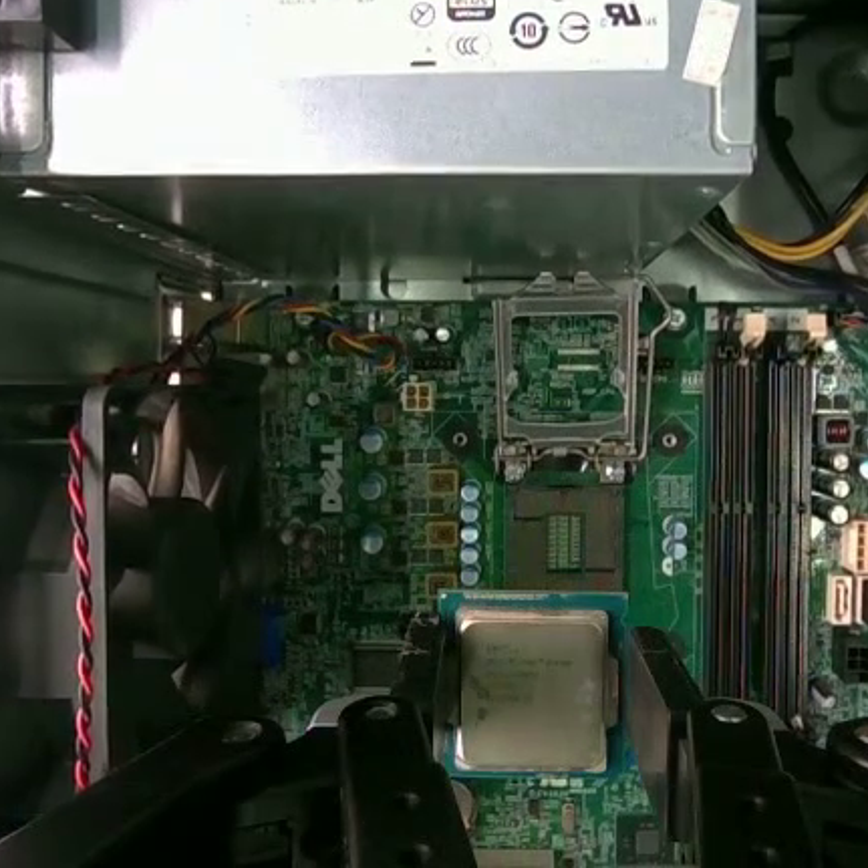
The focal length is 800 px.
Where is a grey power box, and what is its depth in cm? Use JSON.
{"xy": [387, 83], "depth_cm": 14.4}
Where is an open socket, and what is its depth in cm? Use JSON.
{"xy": [564, 542], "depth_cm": 28.6}
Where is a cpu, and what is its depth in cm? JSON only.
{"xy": [534, 685], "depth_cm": 15.8}
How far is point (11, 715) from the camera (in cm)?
14.7
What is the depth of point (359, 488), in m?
0.282
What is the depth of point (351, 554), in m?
0.288
